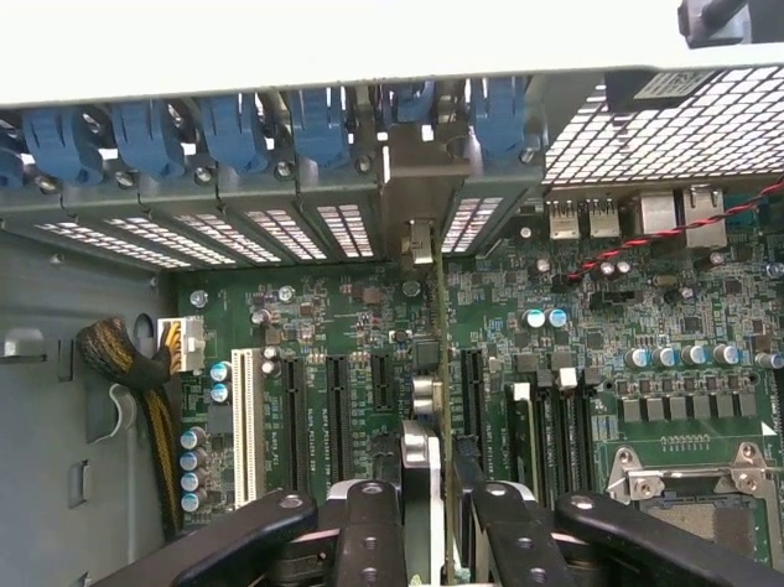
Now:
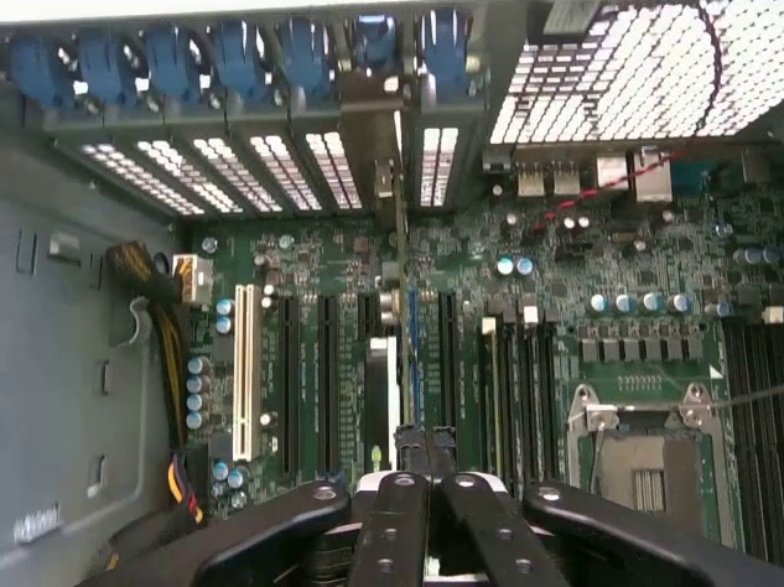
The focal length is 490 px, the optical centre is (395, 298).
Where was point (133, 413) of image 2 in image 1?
[119, 508]
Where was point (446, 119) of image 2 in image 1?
[493, 188]
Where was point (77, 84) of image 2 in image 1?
[24, 156]
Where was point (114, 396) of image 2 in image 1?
[95, 501]
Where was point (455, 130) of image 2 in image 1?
[500, 198]
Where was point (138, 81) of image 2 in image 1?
[102, 151]
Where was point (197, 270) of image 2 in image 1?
[186, 335]
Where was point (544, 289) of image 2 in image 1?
[578, 340]
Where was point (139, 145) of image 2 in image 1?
[109, 221]
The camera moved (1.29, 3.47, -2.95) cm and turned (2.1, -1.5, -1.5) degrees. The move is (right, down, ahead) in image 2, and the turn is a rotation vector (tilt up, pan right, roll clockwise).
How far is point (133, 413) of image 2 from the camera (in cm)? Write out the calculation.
Match in image 1: (119, 508)
Lens distortion: small
Corrected for the turn = (119, 508) rotated by (-2.1, 1.5, 1.5) degrees = (126, 519)
Shift in y = 519 - 413 = 106 px
Pixels from centre = 519 - 298 = 221 px
Depth = (focal length * move down - pixels from centre * move ahead) / shift = (490 * 3.47 - 221 * (-2.95)) / 106 = (1700.3 - (-651.95)) / 106 = 2352.25 / 106 = 22.2 cm
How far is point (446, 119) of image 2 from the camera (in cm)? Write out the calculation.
Match in image 1: (493, 188)
Lens distortion: small
Corrected for the turn = (493, 188) rotated by (-2.1, 1.5, 1.5) degrees = (508, 209)
Shift in y = 209 - 119 = 90 px
Pixels from centre = 209 - 298 = -89 px
Depth = (focal length * move down - pixels from centre * move ahead) / shift = (490 * 3.47 - (-89) * (-2.95)) / 90 = (1700.3 - 262.55) / 90 = 1437.75 / 90 = 16.0 cm
